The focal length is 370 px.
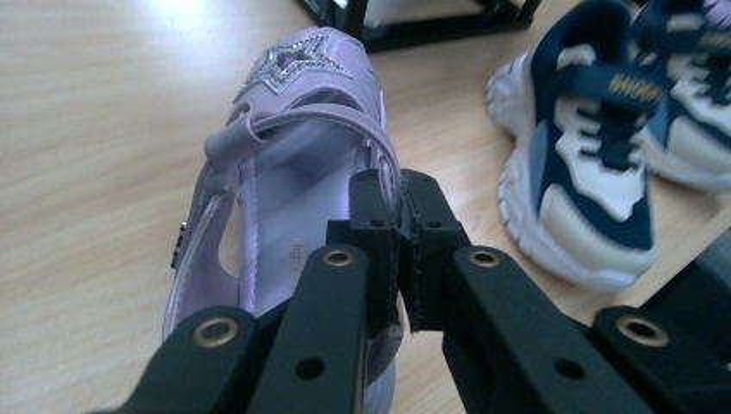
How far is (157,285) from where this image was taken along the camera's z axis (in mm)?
181

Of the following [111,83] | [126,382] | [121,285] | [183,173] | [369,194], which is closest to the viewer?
[369,194]

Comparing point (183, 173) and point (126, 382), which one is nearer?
point (126, 382)

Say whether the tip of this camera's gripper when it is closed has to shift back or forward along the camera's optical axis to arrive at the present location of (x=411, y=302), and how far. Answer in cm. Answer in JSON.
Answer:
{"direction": "back", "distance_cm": 2.4}

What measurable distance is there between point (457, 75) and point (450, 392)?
0.906ft

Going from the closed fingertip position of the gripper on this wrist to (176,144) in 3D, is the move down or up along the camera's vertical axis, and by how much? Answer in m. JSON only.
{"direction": "up", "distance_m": 0.045}

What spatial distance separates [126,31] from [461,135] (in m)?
0.27

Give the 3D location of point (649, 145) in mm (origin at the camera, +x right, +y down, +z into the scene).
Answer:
(248, -52, 321)

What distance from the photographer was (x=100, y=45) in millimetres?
265

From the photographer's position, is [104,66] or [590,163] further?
[104,66]

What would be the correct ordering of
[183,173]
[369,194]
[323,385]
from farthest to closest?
[183,173] > [369,194] > [323,385]

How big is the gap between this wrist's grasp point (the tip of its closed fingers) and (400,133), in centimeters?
18.4

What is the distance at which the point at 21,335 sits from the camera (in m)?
0.16

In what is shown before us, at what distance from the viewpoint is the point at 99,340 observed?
0.16 m

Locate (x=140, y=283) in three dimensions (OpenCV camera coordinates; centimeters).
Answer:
(-10.8, 3.8, 18.0)

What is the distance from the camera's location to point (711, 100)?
31.0 cm

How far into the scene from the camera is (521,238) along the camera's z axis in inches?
9.40

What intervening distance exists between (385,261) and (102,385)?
0.479ft

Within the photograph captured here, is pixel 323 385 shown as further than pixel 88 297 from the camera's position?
No

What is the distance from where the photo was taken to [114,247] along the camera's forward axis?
7.35 inches

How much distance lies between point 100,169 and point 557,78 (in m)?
0.28

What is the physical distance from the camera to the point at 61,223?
0.614ft

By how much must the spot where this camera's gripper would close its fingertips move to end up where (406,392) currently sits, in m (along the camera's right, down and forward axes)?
(0.010, 0.083, 0.066)

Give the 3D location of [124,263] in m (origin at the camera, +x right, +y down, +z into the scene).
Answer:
(-0.118, 0.028, 0.184)

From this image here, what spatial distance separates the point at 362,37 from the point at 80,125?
0.22 metres

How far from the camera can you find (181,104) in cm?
25.2

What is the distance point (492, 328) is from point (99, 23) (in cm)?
34.9
